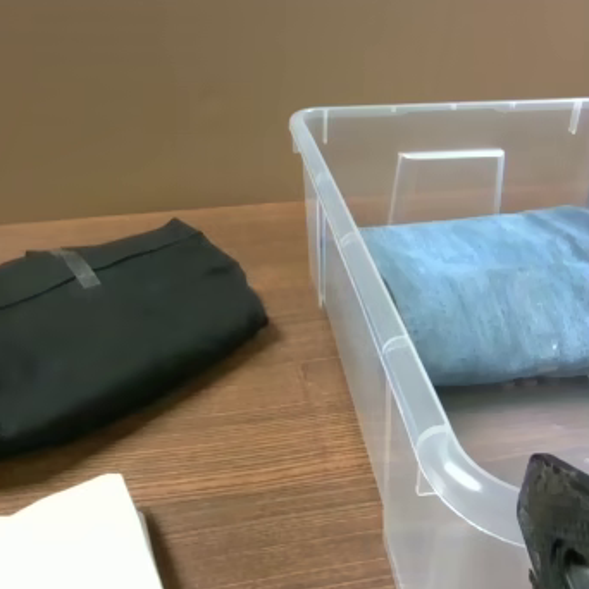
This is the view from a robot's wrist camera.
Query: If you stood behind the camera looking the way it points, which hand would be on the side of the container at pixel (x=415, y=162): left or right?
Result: right
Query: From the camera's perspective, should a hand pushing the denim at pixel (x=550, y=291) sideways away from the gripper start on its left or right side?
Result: left
